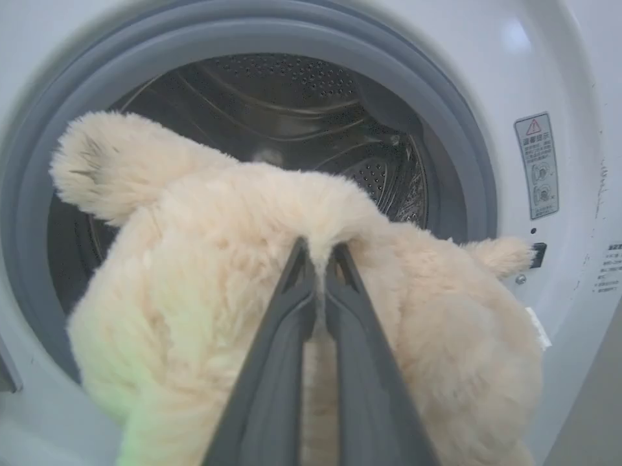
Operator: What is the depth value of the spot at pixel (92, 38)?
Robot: The spot at pixel (92, 38) sits about 161 mm away.
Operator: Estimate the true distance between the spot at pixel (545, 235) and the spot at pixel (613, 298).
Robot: Around 96 mm.
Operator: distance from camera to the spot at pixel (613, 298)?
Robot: Depth: 257 mm.
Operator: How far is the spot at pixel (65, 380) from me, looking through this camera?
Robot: Maybe 238 mm.
